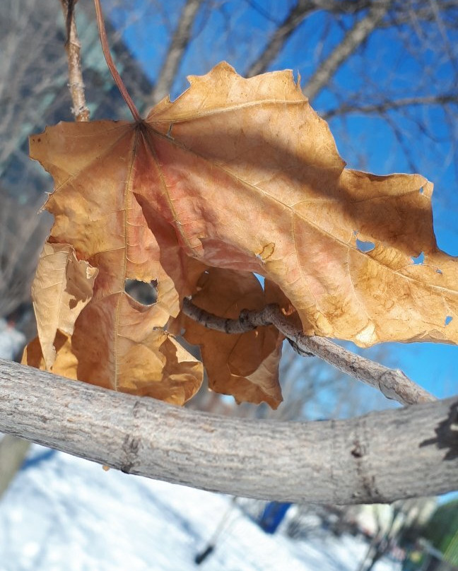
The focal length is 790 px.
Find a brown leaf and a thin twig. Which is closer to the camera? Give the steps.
Brown leaf: pixel (236, 351), depth ≈ 32.2 cm
Thin twig: pixel (321, 350), depth ≈ 26.2 cm
Compare the depths: 26.2 < 32.2
Closer: thin twig
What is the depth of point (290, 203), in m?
0.271
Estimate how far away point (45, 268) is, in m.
0.287
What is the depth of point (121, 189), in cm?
28.6
